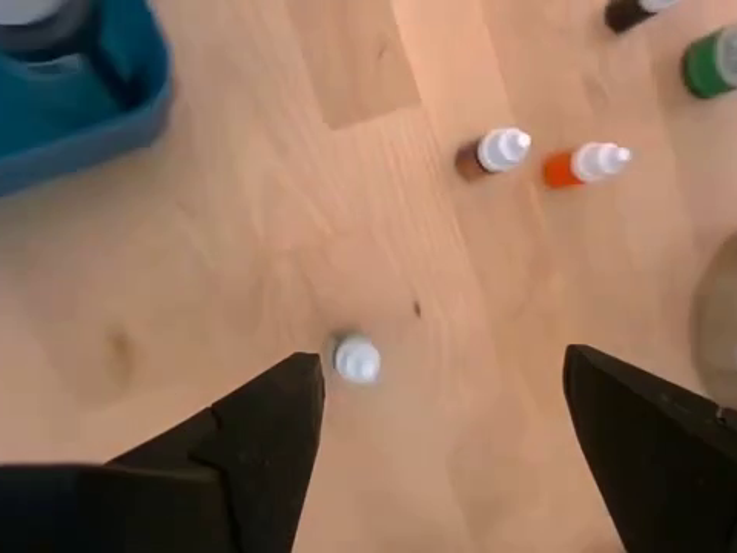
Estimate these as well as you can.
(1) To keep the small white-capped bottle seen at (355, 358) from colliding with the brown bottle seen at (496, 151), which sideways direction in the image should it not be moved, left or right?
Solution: right
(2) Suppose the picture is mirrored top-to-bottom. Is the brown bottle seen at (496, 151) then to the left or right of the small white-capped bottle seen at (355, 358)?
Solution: right
